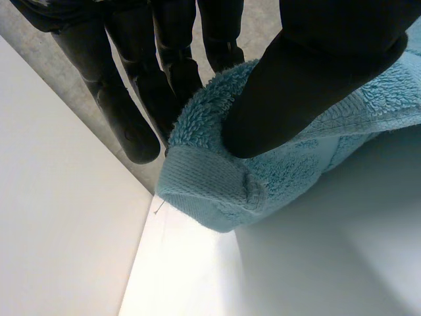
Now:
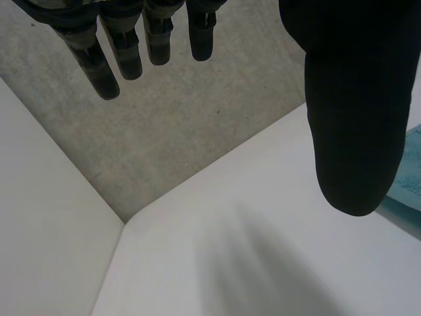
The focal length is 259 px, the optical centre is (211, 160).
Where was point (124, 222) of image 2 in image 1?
[152, 194]
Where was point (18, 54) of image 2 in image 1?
[35, 32]
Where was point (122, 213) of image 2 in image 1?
[148, 185]
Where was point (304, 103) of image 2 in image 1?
hidden
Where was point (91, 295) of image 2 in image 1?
[128, 257]
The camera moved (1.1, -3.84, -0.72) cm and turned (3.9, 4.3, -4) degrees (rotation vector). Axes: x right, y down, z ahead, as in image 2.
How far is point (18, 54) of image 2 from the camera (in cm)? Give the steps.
In image 1: (35, 32)
Lens distortion: small
With the camera's turn undone = (35, 32) rotated by (-3.9, -4.3, 4) degrees = (21, 34)
Disparity in y = 34 − 54 = -20 px
Pixels from centre = 34 − 160 = -126 px
Depth = (focal length × move down − pixels from centre × move ahead) / disparity = (259 × (-3.84) − (-126) × (-0.72)) / (-20) = (-994.56 − 90.72) / (-20) = -1085.28 / (-20) = 54.3 cm
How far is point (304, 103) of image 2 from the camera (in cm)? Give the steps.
In image 1: hidden, so can't triangulate
Depth by eye ≈ 65.0 cm
